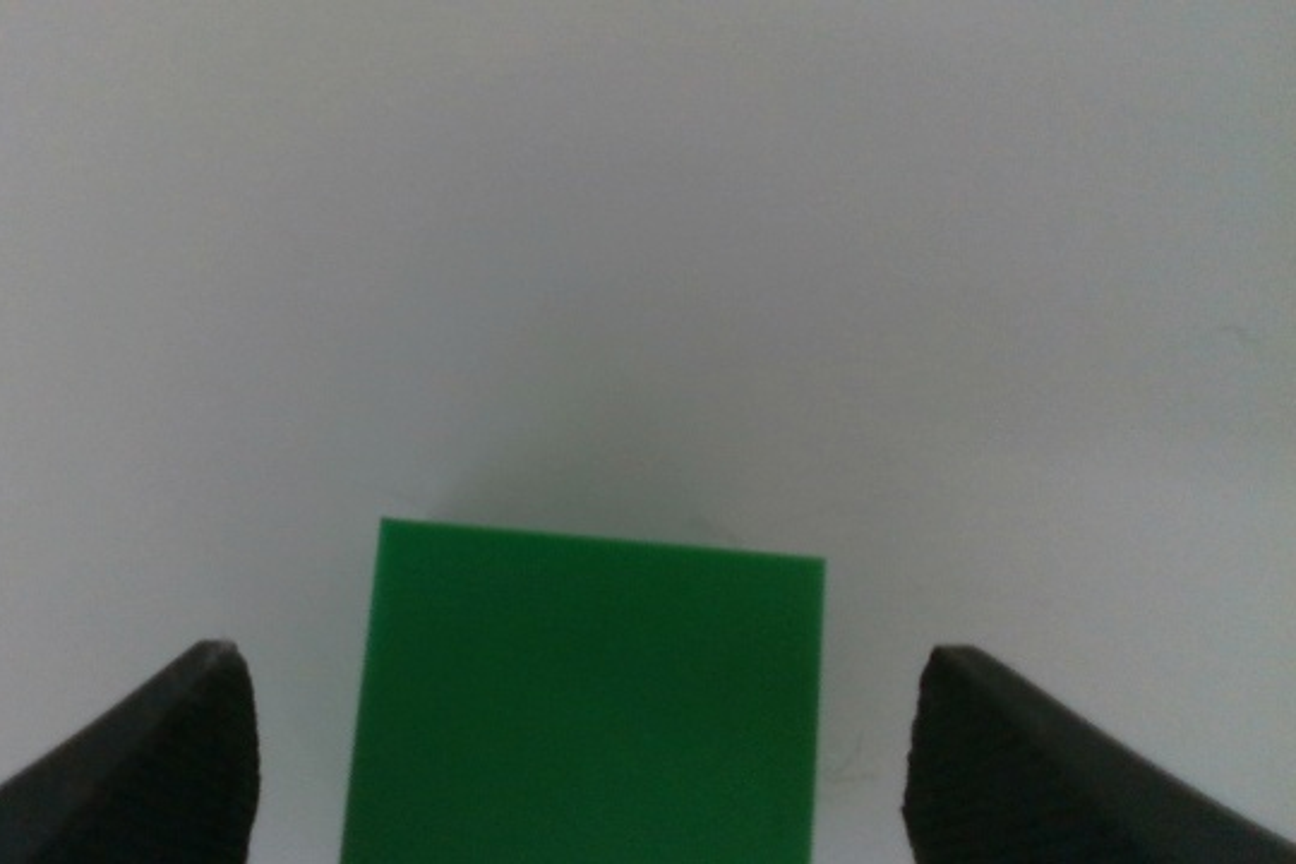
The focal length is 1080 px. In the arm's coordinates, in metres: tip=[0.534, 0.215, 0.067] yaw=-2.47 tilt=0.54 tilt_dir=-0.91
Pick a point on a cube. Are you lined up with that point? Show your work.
Cube: at (589, 697)
Spot straight below the gripper: (587, 716)
Offset right in the picture ≈ 0.000 m
Offset up in the picture ≈ 0.002 m
Picture right, in the arm's axes = (cos(yaw), sin(yaw)) = (cos(-2.47), sin(-2.47)) = (-0.783, -0.622)
Picture up, in the arm's axes = (-sin(yaw), cos(yaw)) = (0.622, -0.783)
Move = offset right × picture right + offset up × picture up = 0.000 × (-0.783, -0.622) + 0.002 × (0.622, -0.783) = (0.001, -0.002) m
Target = tip + move = (0.534, 0.215) + (0.001, -0.002) = (0.535, 0.213) m
Length of the move = √(0.001² + (-0.002)²) = 0.002 m
Lined up (within 0.02 m)? 0.002 < 0.02, so yes
